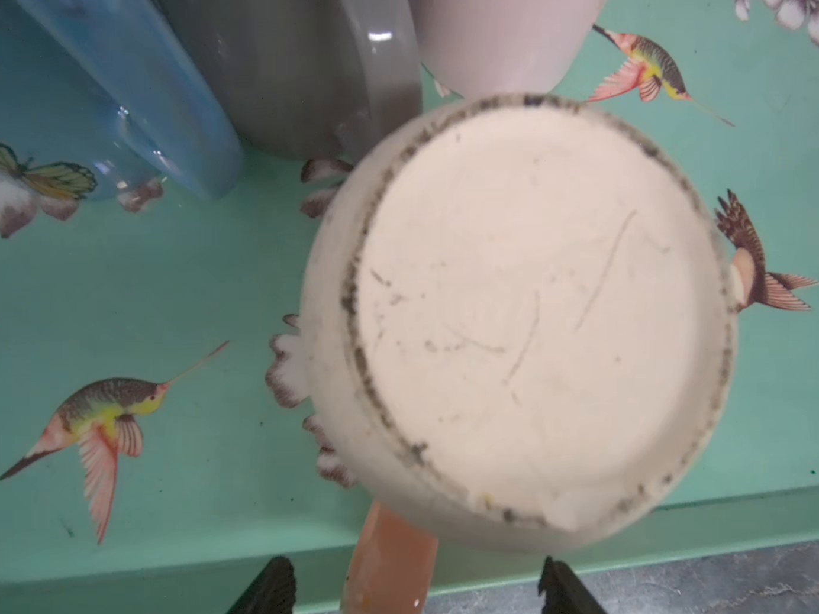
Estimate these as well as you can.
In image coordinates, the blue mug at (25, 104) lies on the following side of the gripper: left.
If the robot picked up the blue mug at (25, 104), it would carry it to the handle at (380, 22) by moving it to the right in the frame.
